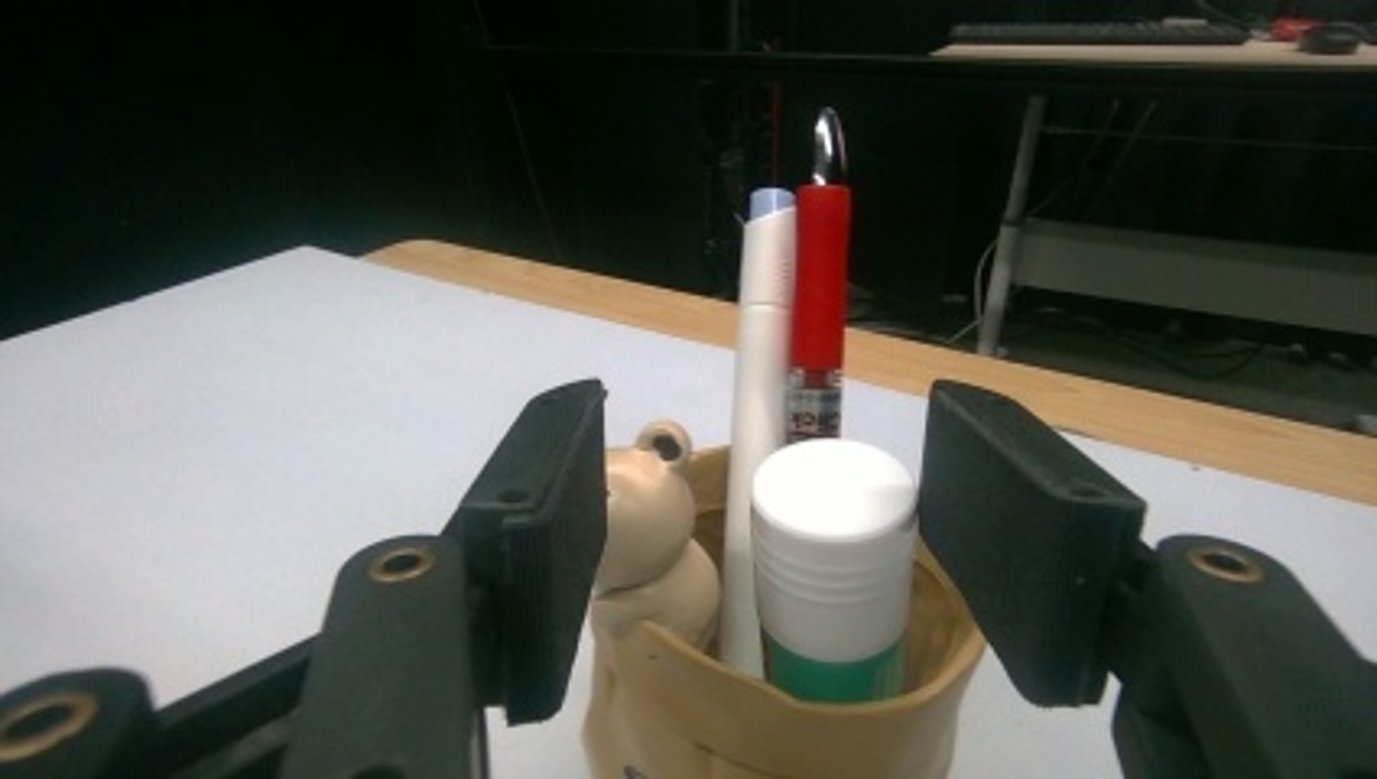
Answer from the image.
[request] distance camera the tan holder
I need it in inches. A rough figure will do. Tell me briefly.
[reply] Roughly 4 inches from the viewpoint.
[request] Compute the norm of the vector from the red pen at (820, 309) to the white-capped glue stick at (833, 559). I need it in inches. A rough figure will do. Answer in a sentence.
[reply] My estimate is 3 inches.
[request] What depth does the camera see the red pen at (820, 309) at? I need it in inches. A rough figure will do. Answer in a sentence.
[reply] It's about 6 inches away.
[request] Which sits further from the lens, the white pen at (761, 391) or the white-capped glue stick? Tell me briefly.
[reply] The white pen, by depth.
